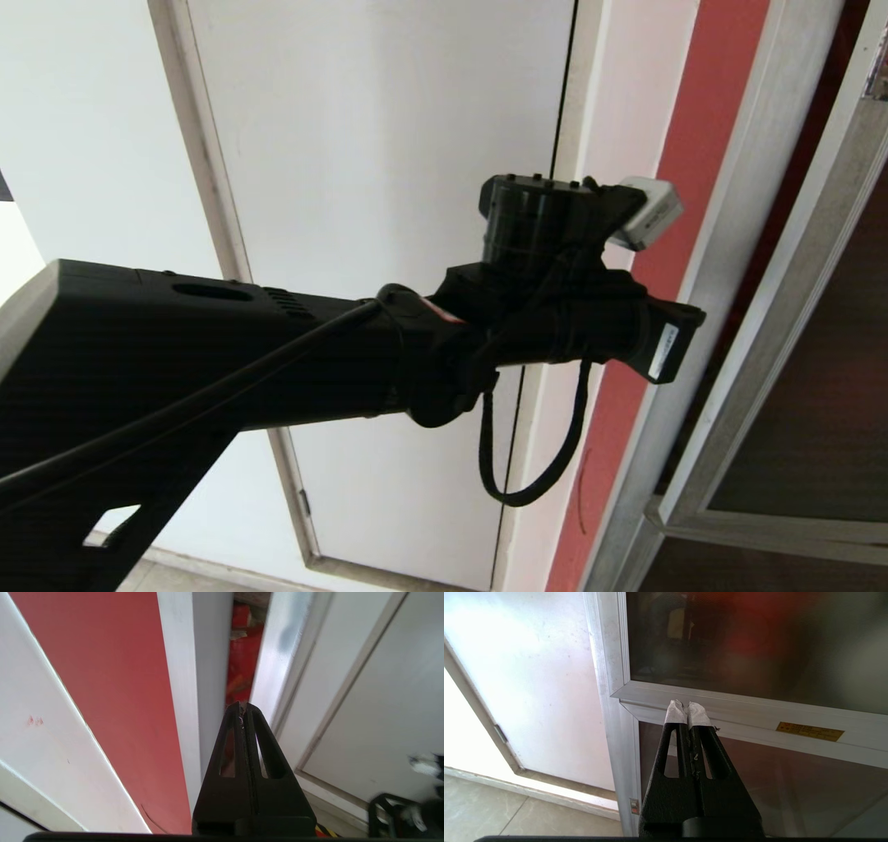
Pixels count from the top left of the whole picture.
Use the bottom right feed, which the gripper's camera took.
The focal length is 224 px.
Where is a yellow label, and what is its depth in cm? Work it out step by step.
Pixel: (810, 731)
Edge pixels: (777, 727), (840, 736)
Apparent span = √((840 - 777)² + (736 - 727)²) = 64 px
Actual span ≈ 8.7 cm
Distance from the camera = focal length · actual span / apparent span = 224 · 8.7 / 64 = 30.4 cm
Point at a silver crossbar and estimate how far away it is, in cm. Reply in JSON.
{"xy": [756, 710], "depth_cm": 31.9}
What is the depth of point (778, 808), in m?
0.459
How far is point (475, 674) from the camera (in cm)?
73.8
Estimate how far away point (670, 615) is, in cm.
28.3
